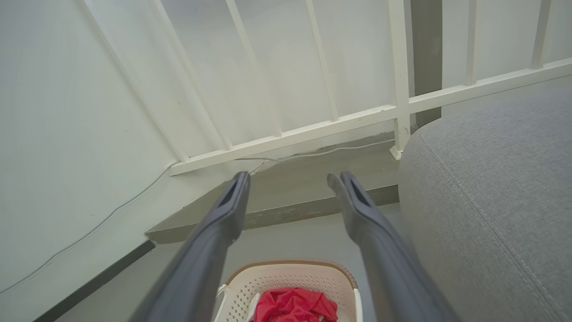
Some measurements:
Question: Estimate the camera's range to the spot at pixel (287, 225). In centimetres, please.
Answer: 75.0 cm

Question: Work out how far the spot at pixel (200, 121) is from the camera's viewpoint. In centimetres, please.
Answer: 89.4 cm

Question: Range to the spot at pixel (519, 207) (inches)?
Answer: 8.2 in

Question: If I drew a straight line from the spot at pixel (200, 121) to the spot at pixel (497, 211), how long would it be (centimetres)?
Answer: 90.7 cm

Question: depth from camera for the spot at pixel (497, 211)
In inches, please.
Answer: 8.7 in

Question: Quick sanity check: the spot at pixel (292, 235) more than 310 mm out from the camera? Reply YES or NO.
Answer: YES

